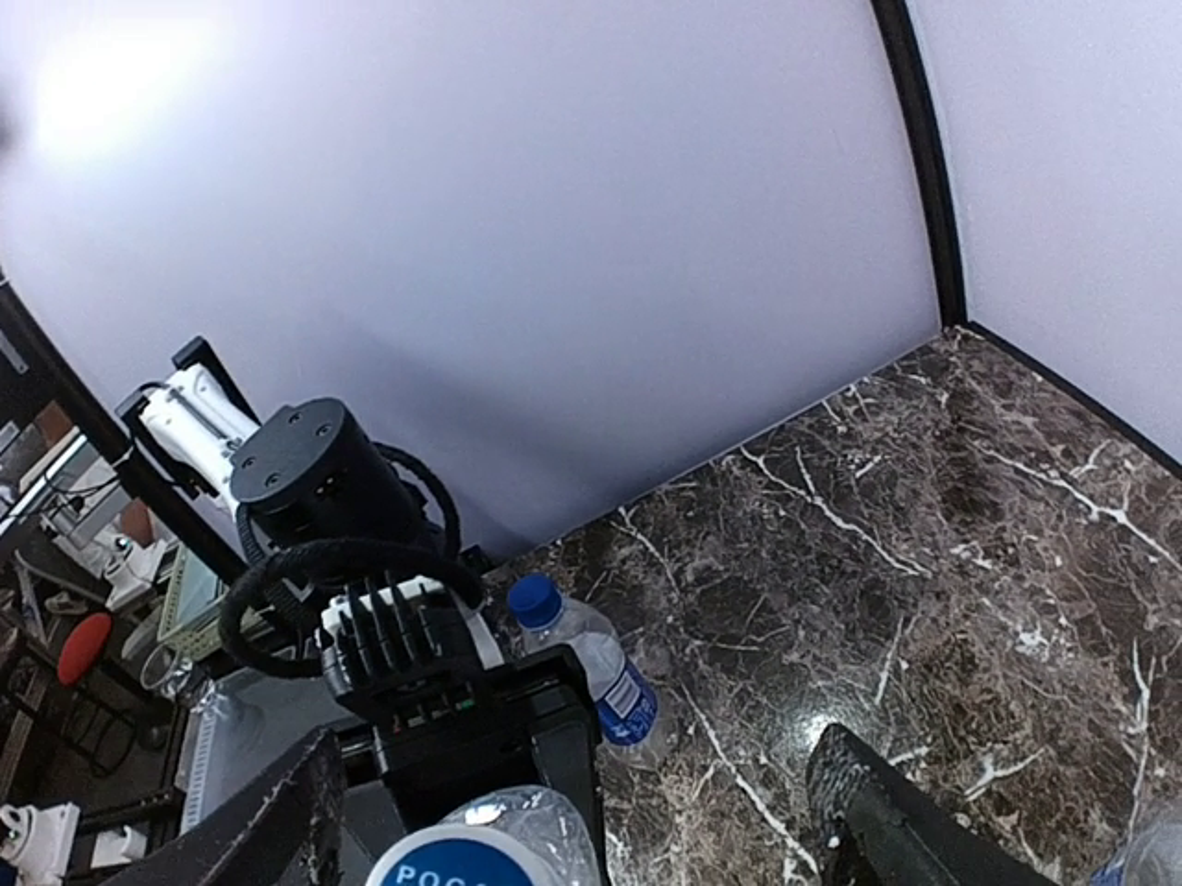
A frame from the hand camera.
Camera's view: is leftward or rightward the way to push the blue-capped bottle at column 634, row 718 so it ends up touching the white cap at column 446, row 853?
Leftward.
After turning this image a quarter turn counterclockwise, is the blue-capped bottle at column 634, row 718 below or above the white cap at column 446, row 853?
Above.
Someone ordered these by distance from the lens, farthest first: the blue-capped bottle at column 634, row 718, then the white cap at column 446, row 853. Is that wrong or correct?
Correct.
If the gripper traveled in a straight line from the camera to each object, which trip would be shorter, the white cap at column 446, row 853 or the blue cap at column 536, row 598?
The white cap.
